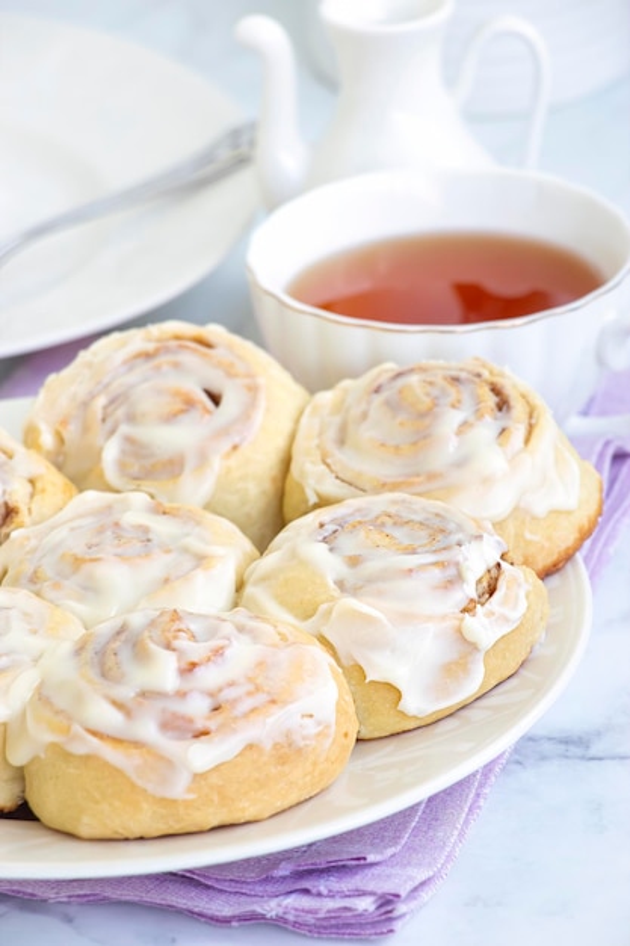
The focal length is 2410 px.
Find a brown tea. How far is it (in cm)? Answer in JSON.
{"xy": [447, 278], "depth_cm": 69.3}
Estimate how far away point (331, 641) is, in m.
0.555
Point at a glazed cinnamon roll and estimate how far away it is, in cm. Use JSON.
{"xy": [182, 724], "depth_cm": 52.7}
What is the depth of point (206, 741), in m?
0.526
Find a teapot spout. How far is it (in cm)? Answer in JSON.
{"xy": [277, 111], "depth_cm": 74.8}
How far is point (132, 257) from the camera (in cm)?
76.0
